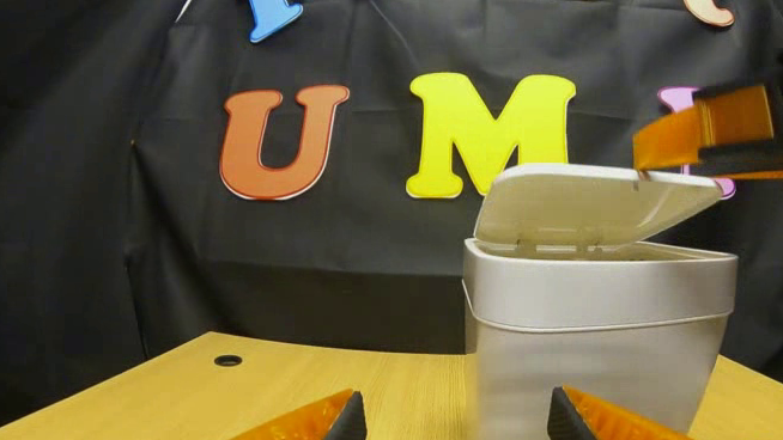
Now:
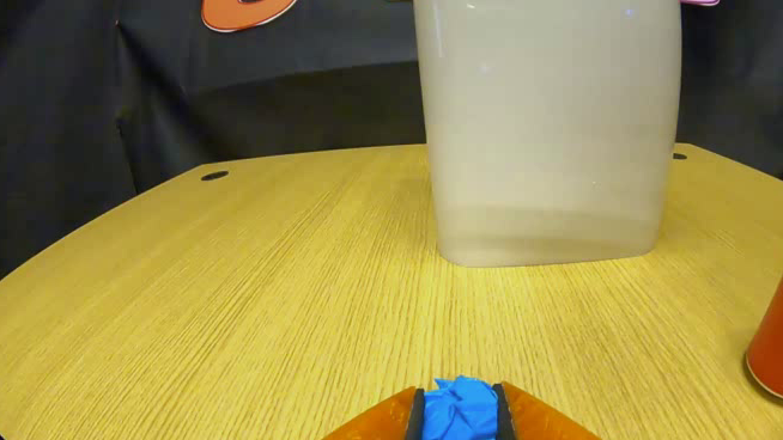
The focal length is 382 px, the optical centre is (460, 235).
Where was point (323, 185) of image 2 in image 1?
hidden
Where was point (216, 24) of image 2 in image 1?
[234, 185]
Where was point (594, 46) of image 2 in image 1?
[644, 408]
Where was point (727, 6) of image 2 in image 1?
[741, 191]
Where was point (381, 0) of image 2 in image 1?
[405, 197]
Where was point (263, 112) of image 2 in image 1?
[278, 296]
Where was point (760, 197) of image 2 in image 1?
[758, 418]
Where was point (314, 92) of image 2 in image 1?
[331, 287]
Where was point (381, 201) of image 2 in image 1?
out of view
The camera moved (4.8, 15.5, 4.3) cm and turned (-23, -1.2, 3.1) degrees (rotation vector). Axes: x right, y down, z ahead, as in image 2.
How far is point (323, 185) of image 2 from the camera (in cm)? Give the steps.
Match in image 1: hidden, so can't triangulate
Estimated depth ≈ 45.3 cm
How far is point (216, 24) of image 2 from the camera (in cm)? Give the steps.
Match in image 1: (234, 185)
Lens distortion: too large to triangulate
Estimated depth ≈ 57.5 cm
